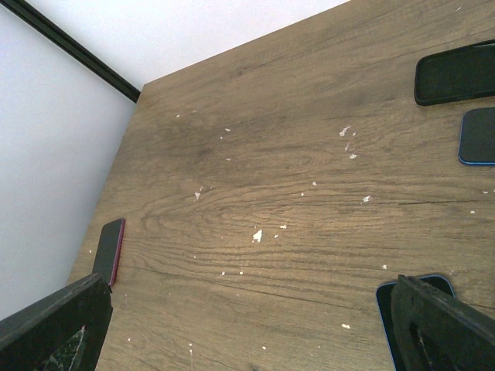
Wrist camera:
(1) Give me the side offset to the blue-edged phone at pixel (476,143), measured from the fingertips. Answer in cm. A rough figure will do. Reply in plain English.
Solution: To be in line with the blue-edged phone at pixel (476,143), the fingertips should slide 25 cm to the right.
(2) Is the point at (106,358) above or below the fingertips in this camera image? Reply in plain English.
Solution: In the camera image, the point at (106,358) is below the fingertips.
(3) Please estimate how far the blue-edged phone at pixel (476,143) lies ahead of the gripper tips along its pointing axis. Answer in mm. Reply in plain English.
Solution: The along-axis distance from the fingertips to the blue-edged phone at pixel (476,143) works out to 248 mm.
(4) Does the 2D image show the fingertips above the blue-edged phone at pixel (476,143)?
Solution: No.
